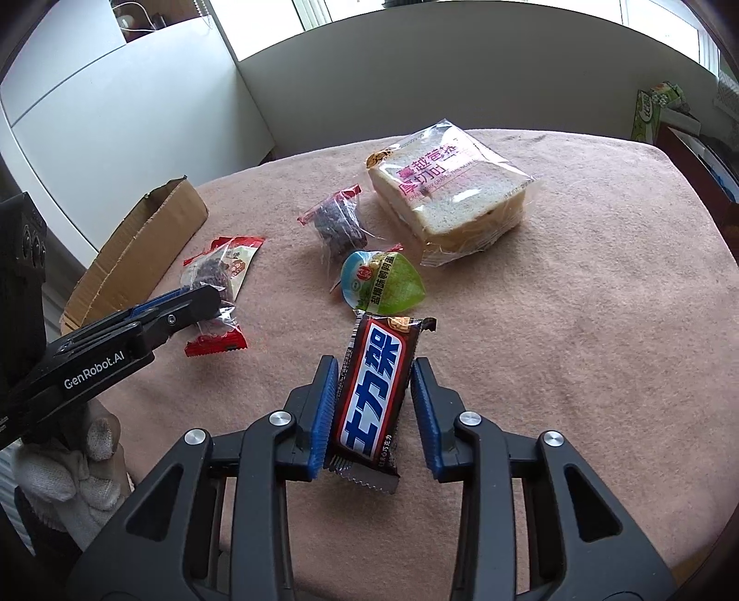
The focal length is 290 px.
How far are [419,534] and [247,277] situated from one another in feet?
0.725

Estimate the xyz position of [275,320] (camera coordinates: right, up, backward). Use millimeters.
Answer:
(-65, -20, -188)

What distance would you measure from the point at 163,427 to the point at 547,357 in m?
0.260

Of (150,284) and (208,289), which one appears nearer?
(208,289)

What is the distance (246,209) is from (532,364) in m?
0.317

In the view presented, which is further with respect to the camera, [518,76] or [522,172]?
[518,76]

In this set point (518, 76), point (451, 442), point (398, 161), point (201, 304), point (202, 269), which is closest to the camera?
point (451, 442)

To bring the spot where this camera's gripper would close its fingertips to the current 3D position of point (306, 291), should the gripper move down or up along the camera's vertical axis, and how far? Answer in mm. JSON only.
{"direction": "up", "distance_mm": 37}

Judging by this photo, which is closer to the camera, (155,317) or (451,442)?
(451,442)

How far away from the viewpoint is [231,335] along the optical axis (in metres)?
0.159

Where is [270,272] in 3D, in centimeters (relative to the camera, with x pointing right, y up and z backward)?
(-8.1, 1.6, -22.2)

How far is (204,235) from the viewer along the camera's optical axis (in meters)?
0.299

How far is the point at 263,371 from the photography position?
0.165 m

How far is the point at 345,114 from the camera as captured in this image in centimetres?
68.1

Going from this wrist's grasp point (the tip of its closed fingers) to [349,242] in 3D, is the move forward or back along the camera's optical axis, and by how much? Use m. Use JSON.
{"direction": "forward", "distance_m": 0.052}

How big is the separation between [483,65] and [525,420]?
0.742m

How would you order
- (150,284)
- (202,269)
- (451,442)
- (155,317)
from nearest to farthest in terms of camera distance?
(451,442) → (155,317) → (202,269) → (150,284)

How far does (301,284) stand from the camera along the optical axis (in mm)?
204

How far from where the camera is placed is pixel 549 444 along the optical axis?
0.060m

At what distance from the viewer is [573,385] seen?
10.9 cm

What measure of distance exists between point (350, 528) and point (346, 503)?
0.014 metres

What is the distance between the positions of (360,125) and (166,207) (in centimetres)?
61.1

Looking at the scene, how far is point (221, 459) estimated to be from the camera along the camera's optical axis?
61 mm

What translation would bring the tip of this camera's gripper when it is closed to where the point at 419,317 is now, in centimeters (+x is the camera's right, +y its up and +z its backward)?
(2.6, 2.2, -2.9)

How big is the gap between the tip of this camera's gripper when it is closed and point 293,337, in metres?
0.069

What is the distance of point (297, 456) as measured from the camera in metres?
0.066

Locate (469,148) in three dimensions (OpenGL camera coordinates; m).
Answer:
(0.071, 0.103, -0.178)
